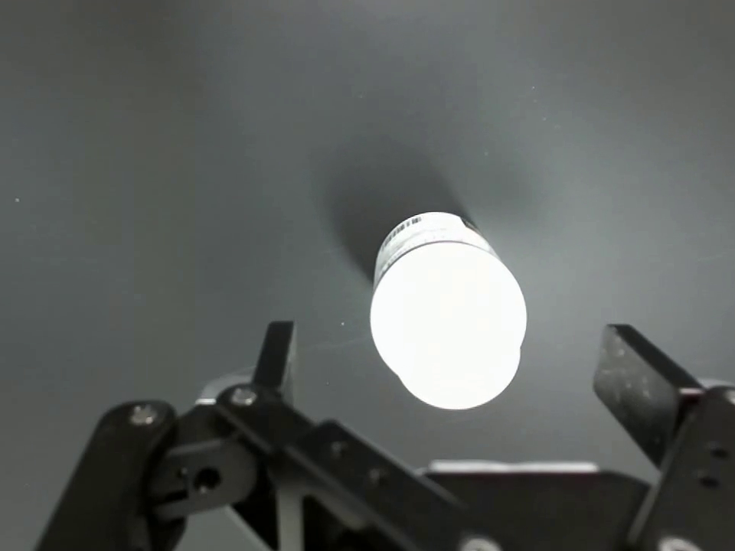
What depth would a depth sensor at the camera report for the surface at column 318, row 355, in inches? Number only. 11.6
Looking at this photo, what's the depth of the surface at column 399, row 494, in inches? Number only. 3.2
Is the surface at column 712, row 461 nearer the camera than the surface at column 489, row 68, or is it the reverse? surface at column 712, row 461
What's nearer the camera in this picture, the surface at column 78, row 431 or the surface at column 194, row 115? surface at column 194, row 115
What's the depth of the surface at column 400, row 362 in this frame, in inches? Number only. 7.9
